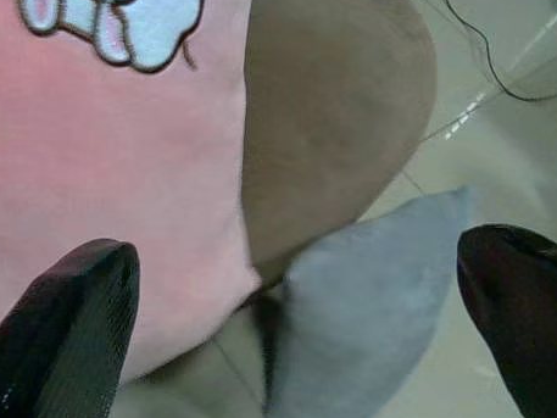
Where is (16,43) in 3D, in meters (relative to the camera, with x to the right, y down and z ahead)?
(-0.094, -0.060, 0.172)

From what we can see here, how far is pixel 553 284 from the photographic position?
7.6 cm

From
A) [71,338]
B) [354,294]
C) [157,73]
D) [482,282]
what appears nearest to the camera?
[71,338]

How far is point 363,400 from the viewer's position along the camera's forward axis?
2.004 feet

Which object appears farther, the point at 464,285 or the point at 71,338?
the point at 464,285

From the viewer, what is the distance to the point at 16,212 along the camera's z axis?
20.6 centimetres

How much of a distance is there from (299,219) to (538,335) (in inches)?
16.68

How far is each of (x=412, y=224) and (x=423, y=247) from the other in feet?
0.095

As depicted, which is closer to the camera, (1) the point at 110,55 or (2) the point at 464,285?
(2) the point at 464,285

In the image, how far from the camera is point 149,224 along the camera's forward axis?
262mm

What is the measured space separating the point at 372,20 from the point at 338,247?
1.092ft

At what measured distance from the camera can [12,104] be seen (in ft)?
0.599

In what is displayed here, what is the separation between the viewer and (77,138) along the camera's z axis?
0.206 m

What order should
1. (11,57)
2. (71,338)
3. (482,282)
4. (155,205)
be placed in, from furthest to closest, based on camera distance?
1. (155,205)
2. (11,57)
3. (482,282)
4. (71,338)

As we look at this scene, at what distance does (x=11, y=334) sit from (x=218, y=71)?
191 millimetres

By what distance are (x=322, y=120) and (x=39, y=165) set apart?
1.212ft

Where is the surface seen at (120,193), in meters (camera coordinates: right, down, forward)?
(-0.077, -0.008, 0.235)

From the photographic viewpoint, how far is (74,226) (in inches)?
8.95

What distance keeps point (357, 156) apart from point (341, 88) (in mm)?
82

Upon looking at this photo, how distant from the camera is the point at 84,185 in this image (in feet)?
0.722

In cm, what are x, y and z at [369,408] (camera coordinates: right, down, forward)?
(11.3, 25.1, 63.6)

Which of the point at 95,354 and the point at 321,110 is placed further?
the point at 321,110

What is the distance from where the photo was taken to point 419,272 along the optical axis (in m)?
0.530
